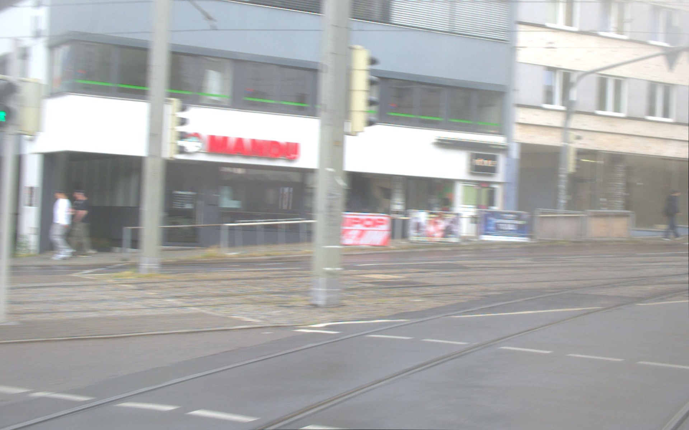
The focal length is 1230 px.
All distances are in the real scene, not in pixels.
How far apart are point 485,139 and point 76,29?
1384 centimetres

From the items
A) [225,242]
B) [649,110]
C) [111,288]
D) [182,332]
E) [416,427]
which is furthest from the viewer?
[649,110]

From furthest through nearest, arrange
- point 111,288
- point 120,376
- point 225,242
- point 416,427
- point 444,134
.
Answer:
point 444,134, point 225,242, point 111,288, point 120,376, point 416,427

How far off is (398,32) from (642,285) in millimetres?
20094

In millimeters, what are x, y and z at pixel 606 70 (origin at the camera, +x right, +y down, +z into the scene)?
(8084, -4285, 37638)

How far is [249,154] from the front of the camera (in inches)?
1403

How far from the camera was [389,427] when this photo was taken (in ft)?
26.5

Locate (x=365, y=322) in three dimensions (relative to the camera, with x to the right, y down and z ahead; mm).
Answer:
(261, 1258, 13910)

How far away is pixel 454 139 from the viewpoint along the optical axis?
129 feet

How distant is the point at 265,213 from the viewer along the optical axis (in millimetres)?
37487

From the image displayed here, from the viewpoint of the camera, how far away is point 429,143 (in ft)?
128

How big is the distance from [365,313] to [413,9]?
24723 millimetres

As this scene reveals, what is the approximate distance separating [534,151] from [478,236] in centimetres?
1033

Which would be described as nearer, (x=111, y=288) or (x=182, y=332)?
(x=182, y=332)

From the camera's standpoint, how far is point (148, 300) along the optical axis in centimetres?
1731

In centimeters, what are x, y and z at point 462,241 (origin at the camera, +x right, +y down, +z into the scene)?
(351, 89, 3584)

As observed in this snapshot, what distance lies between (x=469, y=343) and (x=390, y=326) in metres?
1.62

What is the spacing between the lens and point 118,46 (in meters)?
37.8

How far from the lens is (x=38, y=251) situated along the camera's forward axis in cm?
3498

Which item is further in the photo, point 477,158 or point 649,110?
point 649,110

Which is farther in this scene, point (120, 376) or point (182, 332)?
point (182, 332)

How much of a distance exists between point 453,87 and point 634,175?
1455 cm

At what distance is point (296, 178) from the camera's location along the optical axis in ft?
126
